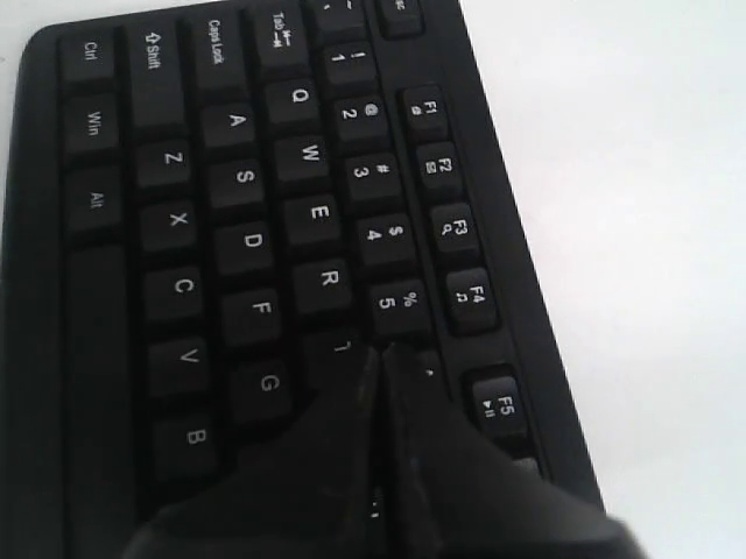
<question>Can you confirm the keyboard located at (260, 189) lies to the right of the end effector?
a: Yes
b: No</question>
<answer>b</answer>
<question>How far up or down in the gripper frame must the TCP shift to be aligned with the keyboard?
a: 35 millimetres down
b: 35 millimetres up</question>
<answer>b</answer>
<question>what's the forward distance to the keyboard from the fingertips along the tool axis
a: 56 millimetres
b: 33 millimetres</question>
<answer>a</answer>
